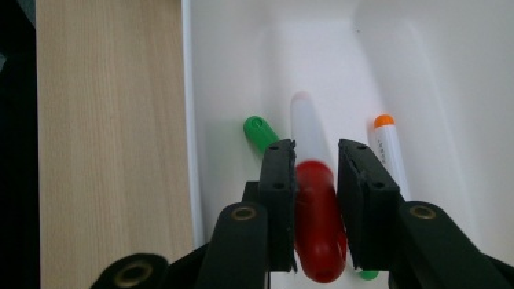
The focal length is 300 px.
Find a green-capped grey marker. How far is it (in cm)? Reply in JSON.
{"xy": [260, 132], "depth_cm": 20.8}
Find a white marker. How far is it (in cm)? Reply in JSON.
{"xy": [385, 130], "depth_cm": 21.5}
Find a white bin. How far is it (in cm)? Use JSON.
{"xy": [450, 52], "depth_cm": 23.1}
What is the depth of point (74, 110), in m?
0.22
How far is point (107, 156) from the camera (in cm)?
21.6
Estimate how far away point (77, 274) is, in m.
0.19
